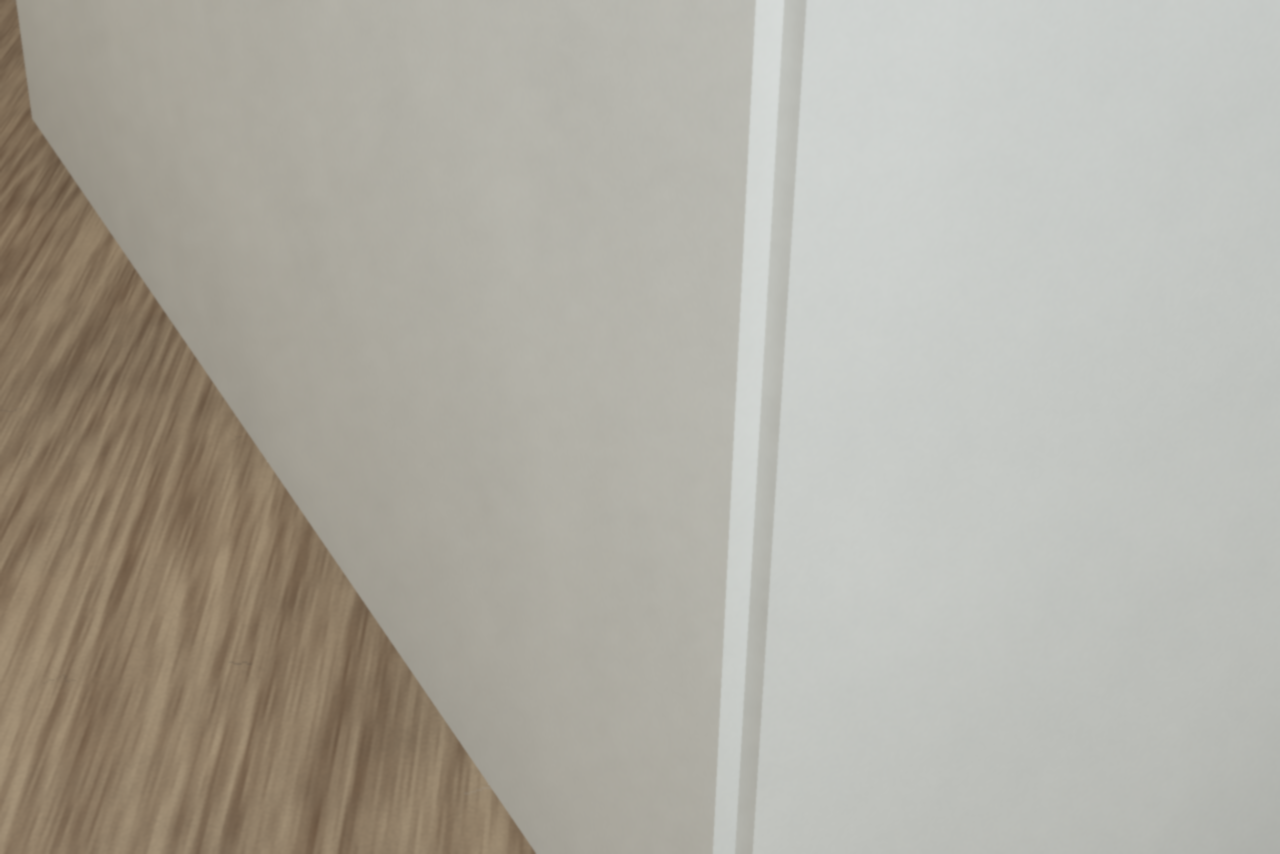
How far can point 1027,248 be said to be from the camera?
24.4cm

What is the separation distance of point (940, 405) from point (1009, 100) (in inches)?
1.54

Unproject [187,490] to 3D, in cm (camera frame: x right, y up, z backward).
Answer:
(-9.8, -1.4, -43.8)

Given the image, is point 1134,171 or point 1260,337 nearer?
point 1134,171

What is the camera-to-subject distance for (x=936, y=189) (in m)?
0.233

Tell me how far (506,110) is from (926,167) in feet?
0.245

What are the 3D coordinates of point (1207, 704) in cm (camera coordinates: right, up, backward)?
(8.5, -4.2, -30.4)

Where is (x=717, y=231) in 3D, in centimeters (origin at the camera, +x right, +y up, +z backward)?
(0.9, 2.3, -23.4)

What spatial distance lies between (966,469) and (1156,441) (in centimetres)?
3.1

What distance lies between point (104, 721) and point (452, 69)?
146mm

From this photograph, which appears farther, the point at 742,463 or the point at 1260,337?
the point at 1260,337

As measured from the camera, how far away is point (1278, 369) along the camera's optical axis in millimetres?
276

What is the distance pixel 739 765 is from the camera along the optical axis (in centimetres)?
26.9

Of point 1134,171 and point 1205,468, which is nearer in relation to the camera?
point 1134,171

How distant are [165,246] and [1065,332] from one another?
0.973ft

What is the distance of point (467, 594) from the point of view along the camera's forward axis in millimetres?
344

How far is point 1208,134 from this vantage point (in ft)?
0.817

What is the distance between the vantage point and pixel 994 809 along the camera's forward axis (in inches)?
11.46

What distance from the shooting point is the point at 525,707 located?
1.082 ft

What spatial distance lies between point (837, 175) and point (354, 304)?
15.9 centimetres

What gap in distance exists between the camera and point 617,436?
273 millimetres
